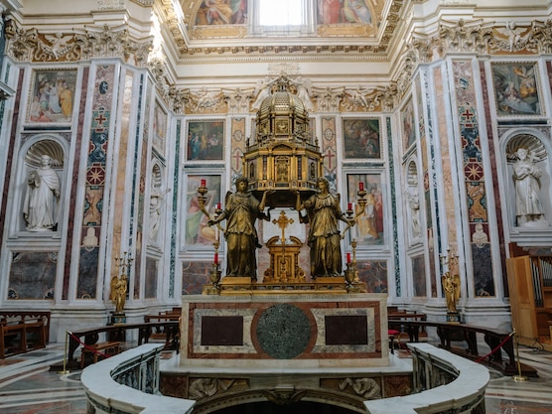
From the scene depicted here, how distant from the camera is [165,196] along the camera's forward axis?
16.4 m

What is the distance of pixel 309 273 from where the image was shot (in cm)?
1587

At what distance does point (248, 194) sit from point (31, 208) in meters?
8.28

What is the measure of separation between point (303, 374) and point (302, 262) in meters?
9.95

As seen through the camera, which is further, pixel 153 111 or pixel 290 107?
pixel 153 111

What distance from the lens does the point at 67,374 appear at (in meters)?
7.03

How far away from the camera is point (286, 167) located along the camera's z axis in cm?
802

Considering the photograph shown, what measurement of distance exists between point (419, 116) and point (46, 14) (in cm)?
1215

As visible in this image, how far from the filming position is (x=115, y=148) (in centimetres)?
1290

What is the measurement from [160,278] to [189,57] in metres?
8.86

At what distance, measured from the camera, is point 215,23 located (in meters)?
18.3

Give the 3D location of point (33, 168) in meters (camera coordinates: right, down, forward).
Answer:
(-7.34, -1.17, 13.41)

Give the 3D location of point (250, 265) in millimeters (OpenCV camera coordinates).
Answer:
(-432, 999, 7556)

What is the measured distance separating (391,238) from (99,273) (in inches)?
392

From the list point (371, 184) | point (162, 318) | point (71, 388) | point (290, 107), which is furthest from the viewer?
point (371, 184)

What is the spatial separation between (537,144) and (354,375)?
10696mm

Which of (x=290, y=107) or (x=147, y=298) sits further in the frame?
(x=147, y=298)

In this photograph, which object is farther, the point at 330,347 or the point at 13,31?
the point at 13,31

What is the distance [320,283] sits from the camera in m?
7.10

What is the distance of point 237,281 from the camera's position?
7.20 meters

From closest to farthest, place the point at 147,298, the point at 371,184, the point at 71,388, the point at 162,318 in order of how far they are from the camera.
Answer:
the point at 71,388 → the point at 162,318 → the point at 147,298 → the point at 371,184

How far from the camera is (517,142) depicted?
13.5 metres

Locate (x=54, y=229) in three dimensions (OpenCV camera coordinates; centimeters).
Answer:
(-642, 66, 1282)
